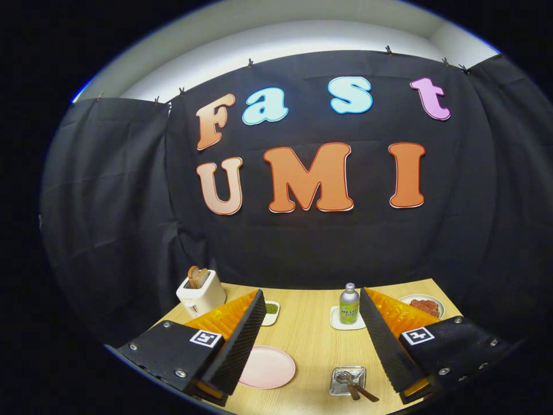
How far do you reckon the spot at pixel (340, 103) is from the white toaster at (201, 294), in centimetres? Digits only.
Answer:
95
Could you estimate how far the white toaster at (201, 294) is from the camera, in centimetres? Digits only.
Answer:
54
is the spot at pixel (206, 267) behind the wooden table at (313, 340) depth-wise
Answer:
yes
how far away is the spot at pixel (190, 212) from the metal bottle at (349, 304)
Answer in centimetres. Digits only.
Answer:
95
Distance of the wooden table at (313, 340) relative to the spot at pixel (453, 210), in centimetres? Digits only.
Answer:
81
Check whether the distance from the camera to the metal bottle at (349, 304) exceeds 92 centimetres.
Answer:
no
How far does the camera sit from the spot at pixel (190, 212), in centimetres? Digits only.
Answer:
102
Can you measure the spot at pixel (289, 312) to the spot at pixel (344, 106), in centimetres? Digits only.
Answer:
94
